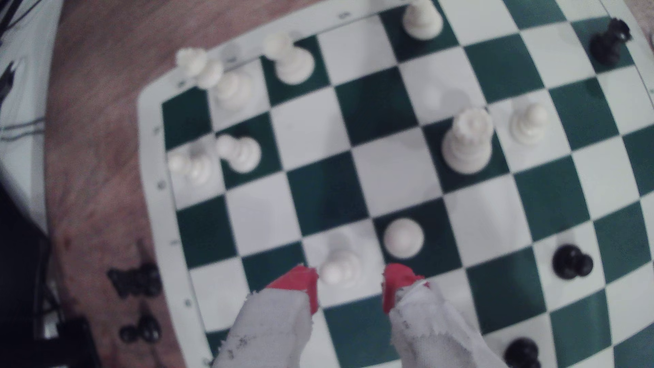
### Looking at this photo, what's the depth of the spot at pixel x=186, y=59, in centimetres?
18 centimetres

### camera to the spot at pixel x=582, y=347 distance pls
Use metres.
0.17 metres

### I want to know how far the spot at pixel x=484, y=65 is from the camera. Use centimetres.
21 centimetres

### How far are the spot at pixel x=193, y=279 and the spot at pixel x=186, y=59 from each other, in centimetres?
13 centimetres

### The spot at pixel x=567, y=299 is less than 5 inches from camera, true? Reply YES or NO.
NO

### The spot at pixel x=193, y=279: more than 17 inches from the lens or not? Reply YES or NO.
NO

